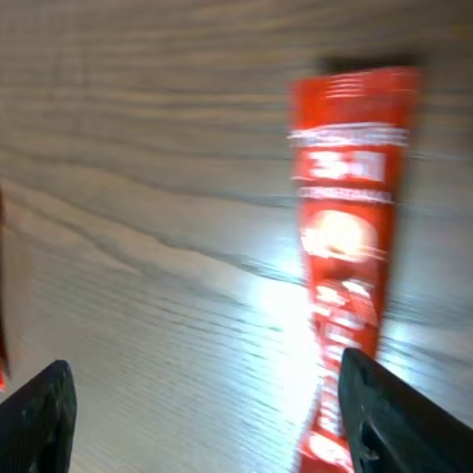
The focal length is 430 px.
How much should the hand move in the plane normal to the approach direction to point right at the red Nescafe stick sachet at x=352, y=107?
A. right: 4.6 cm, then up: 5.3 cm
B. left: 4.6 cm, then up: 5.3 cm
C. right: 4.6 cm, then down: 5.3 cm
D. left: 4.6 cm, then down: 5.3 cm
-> A
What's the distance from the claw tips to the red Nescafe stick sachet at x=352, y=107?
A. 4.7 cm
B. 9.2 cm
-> B
